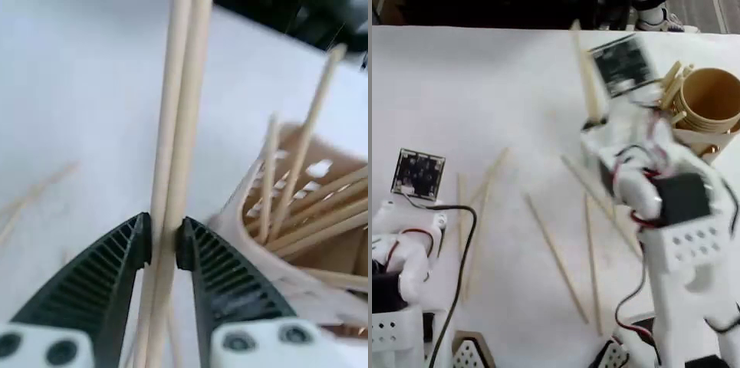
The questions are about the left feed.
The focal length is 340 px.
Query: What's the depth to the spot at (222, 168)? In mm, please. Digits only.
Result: 376
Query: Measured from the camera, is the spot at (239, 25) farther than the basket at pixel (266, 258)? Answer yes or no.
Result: Yes
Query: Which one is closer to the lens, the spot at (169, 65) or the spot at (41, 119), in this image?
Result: spot at (169, 65)
